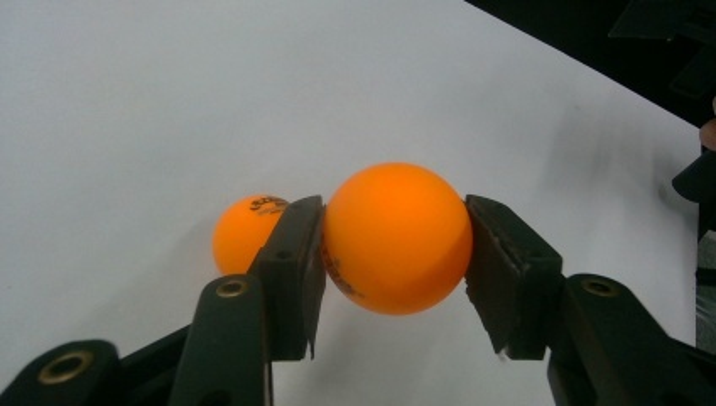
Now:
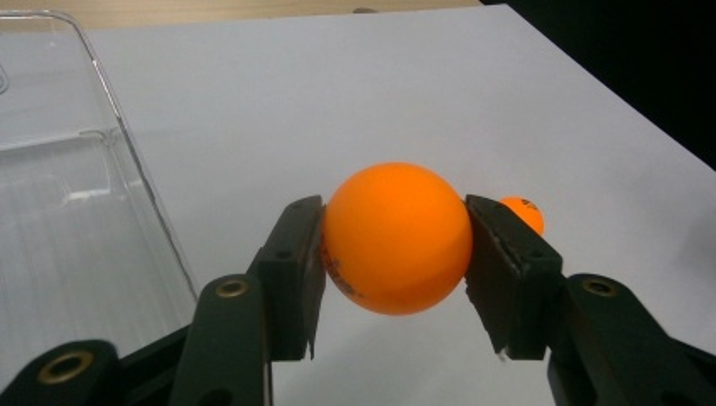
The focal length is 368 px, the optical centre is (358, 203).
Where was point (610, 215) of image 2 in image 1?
[450, 156]
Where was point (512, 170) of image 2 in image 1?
[296, 135]
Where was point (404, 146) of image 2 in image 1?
[90, 154]
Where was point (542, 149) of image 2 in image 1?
[346, 90]
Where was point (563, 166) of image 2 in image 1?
[378, 106]
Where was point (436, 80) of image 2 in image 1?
[169, 30]
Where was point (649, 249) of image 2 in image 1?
[506, 187]
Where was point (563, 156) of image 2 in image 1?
[377, 91]
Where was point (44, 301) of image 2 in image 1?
out of view
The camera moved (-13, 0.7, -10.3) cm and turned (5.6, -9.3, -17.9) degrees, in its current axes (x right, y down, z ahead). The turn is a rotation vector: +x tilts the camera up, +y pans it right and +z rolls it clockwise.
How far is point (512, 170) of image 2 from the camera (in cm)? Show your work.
Match in image 1: (296, 135)
Lens distortion: small
Corrected for the turn = (296, 135) rotated by (-5.6, 9.3, 17.9) degrees = (374, 165)
Parallax in x = 374 - 512 = -138 px
Pixels from centre = 374 - 358 = 16 px
Depth = (focal length * move right - pixels from centre * move ahead) / parallax = (368 * (-13) - 16 * (-10.3)) / (-138) = (-4784 - (-164.8)) / (-138) = -4619.2 / (-138) = 33.5 cm
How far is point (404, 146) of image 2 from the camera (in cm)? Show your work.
Match in image 1: (90, 154)
Lens distortion: small
Corrected for the turn = (90, 154) rotated by (-5.6, 9.3, 17.9) degrees = (194, 130)
Parallax in x = 194 - 404 = -210 px
Pixels from centre = 194 - 358 = -164 px
Depth = (focal length * move right - pixels from centre * move ahead) / parallax = (368 * (-13) - (-164) * (-10.3)) / (-210) = (-4784 - 1689.2) / (-210) = -6473.2 / (-210) = 30.8 cm
